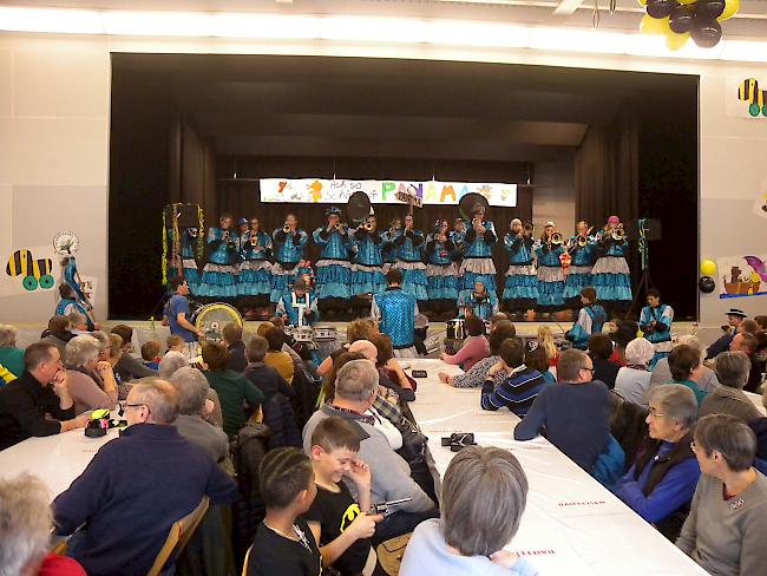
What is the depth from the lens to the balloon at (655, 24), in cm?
608.2
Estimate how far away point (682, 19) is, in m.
5.605
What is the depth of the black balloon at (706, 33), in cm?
559.8
